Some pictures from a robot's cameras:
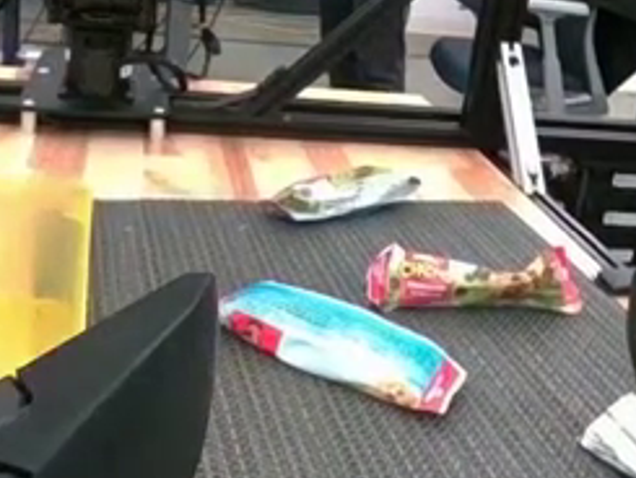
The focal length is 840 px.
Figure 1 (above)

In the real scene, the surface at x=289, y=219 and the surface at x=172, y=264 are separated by 0.108 m, point to point.
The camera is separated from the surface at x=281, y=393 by 0.423 m.
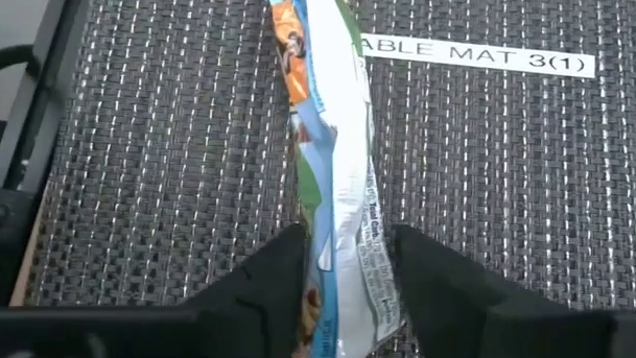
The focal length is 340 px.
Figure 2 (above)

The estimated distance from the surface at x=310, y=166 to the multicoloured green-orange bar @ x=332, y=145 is 0.009 m.
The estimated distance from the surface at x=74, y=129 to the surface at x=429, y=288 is 0.131 m.
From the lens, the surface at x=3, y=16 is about 0.127 m away.
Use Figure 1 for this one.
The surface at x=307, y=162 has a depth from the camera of 0.720 m.
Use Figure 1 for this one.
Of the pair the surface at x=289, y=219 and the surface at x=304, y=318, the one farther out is the surface at x=289, y=219.
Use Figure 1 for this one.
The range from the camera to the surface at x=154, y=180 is 0.646 m.
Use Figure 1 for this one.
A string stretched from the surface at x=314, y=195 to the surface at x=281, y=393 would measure 0.205 m.
